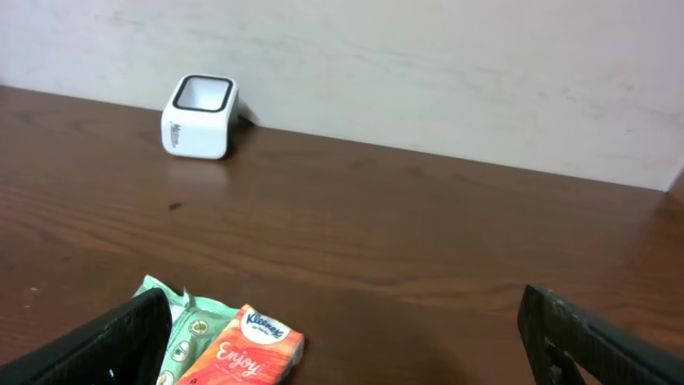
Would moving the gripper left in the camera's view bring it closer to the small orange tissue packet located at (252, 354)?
yes
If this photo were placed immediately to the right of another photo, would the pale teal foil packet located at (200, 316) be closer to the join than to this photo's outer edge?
yes
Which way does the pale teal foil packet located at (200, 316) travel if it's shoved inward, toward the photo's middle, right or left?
right
